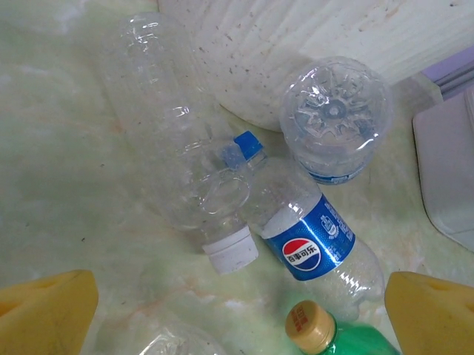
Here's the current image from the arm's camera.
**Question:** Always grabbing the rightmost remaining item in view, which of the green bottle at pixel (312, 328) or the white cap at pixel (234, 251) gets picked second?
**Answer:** the white cap

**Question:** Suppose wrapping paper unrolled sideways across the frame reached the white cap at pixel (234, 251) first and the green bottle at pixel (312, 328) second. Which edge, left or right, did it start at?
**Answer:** left

